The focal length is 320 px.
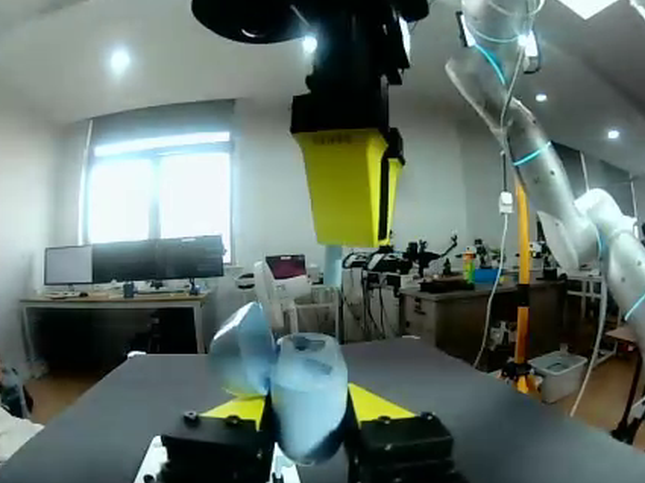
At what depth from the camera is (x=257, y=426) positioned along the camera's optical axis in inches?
3.04

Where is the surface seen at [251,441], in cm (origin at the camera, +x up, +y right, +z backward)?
(-5.0, -1.8, -6.8)

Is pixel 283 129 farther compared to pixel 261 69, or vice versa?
pixel 283 129

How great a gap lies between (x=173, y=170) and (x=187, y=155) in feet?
0.626

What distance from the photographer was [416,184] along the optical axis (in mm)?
2940

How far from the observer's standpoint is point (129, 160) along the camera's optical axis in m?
2.611

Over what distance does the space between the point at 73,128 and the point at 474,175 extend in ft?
13.808

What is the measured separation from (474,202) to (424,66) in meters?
1.456

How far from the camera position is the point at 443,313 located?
4.938 ft

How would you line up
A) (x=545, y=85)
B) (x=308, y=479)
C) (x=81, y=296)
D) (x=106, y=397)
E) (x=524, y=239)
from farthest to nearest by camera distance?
(x=545, y=85) → (x=81, y=296) → (x=524, y=239) → (x=106, y=397) → (x=308, y=479)

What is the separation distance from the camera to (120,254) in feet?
7.137

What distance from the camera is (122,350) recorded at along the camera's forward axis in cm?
230.1

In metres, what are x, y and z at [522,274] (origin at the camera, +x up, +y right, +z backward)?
(-0.094, 0.660, -0.898)

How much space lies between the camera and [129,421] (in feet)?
1.039

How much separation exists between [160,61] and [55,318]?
242.0 centimetres

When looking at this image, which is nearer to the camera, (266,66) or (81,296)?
(81,296)

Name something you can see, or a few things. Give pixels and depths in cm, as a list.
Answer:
- case (295, 389): 8.8 cm

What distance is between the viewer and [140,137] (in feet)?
8.548
